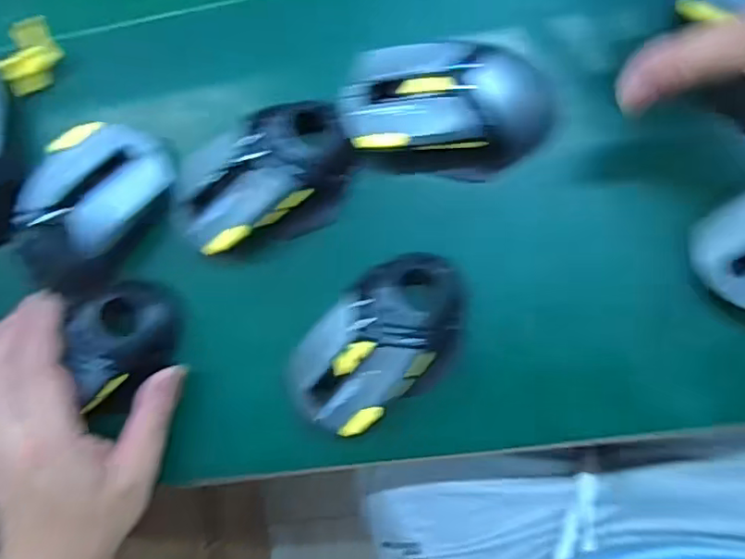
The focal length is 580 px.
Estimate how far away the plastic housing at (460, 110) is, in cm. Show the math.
Edge pixels: (338, 97), (555, 118)
True span ≈ 12.4 cm
Span in the image = sqrt((555 - 338)^2 + (118 - 97)^2) = 218 px
Distance = focal length * true span / span in the image = 580 * 12.4 / 218 = 33.0 cm
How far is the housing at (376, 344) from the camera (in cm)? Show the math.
Edge pixels: (454, 266), (304, 417)
True span ≈ 12.3 cm
Span in the image = sqrt((454 - 304)^2 + (417 - 266)^2) = 213 px
Distance = focal length * true span / span in the image = 580 * 12.3 / 213 = 33.5 cm
